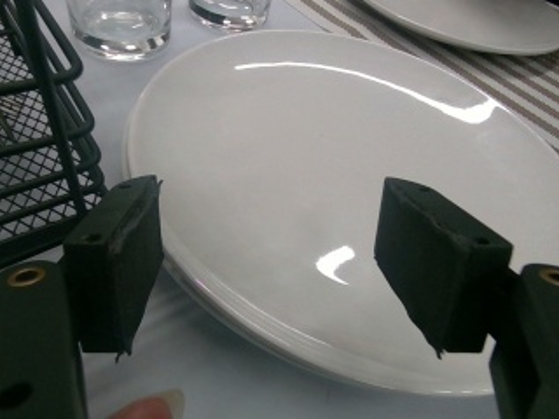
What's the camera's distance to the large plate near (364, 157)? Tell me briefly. 19.7 cm or so.
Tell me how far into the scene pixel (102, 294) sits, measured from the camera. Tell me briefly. Pixel (102, 294) sits about 6.5 cm away.
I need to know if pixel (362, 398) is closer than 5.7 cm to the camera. no
